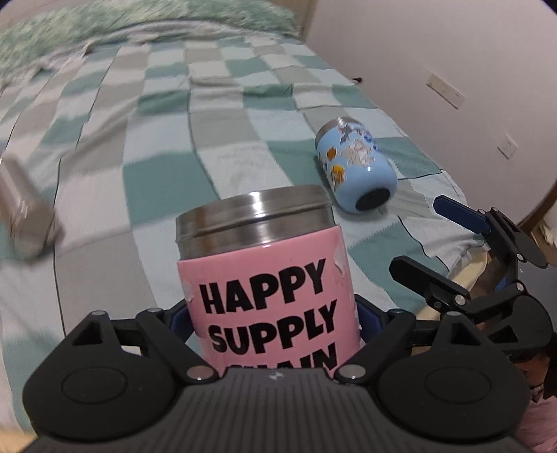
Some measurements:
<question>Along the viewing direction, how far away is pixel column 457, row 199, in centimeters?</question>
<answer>38.4</answer>
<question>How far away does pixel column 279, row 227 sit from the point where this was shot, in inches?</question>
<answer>3.6</answer>
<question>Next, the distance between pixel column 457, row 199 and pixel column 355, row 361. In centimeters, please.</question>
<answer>44.6</answer>
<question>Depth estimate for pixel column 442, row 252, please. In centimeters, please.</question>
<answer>29.6</answer>
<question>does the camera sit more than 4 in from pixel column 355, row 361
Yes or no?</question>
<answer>no</answer>
